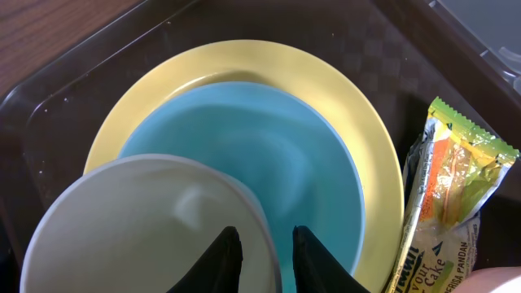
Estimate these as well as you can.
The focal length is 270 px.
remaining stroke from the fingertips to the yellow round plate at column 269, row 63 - 10.3 cm
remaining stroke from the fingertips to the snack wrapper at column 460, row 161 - 5.5 cm
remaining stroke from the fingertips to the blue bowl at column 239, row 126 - 7.2 cm
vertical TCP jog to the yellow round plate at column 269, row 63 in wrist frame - up 4.6 cm
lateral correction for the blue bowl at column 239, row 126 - left
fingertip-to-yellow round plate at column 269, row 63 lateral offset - right 0.5 cm
